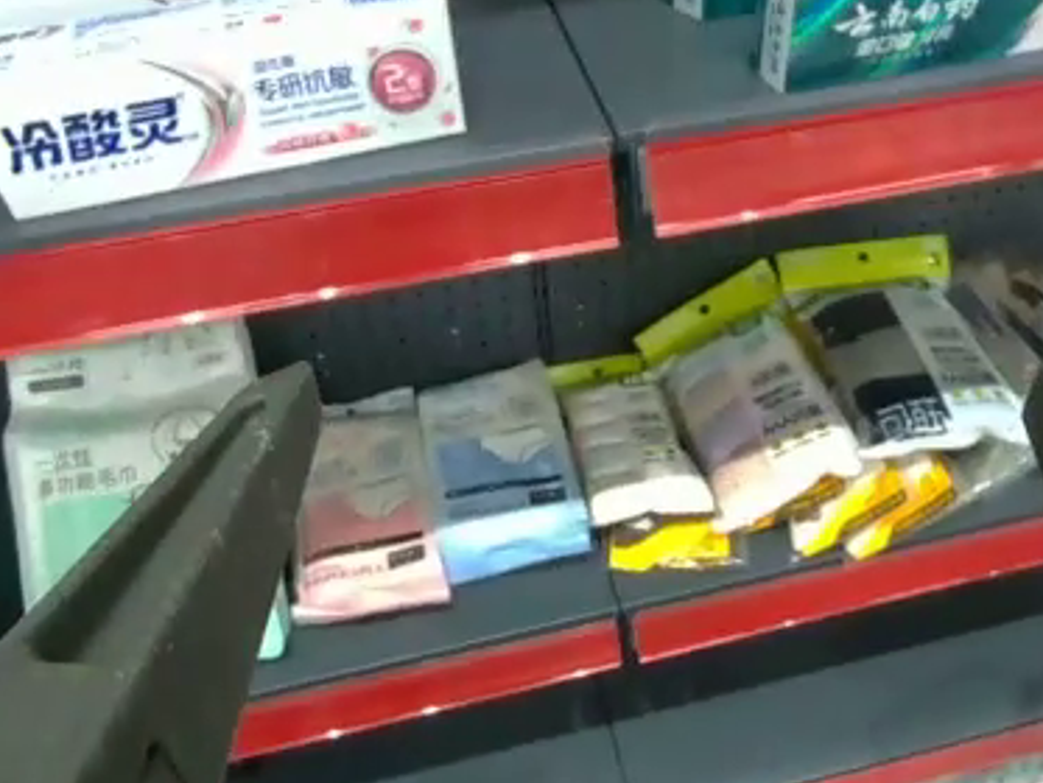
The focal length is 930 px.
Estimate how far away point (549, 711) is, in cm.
107.4
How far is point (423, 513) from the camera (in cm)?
73.1
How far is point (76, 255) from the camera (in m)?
0.359
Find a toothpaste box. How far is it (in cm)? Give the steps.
Pixel: (132, 104)
Opposite edges: (185, 7), (213, 181)
Size in the image = √((213 - 185)² + (181 - 7)²) = 176 px
Actual size ≈ 6.5 cm
Distance = focal length · actual size / size in the image = 930 · 6.5 / 176 = 34.3 cm
